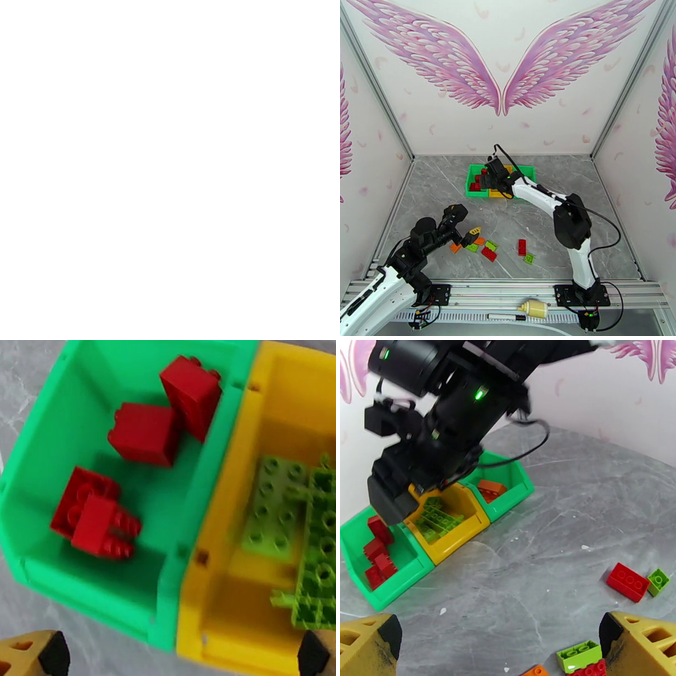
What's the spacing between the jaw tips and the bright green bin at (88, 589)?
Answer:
12 cm
